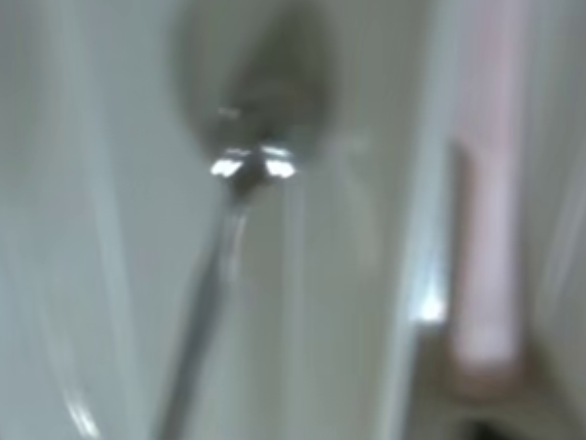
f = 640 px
distance camera to point <118, 175>: 16.3 cm
distance camera to point <559, 327>: 20.5 cm
point <284, 98> to point <77, 6> dist: 5.4 cm
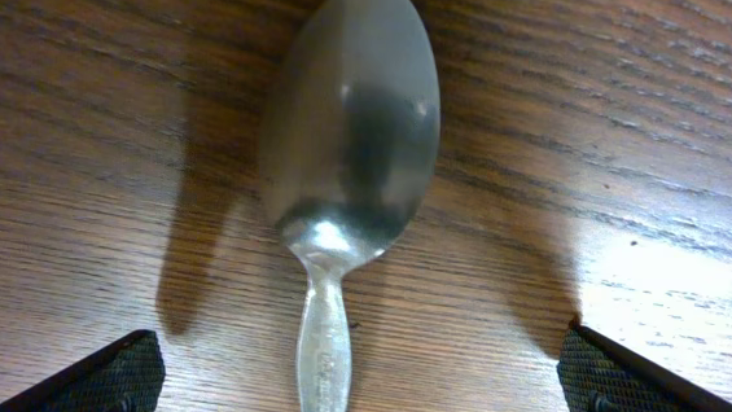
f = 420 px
distance camera to point <687, 251>: 8.5 cm
distance camera to point <544, 169>: 7.7 cm
point <544, 169> to point <485, 226> dist: 1.6 cm
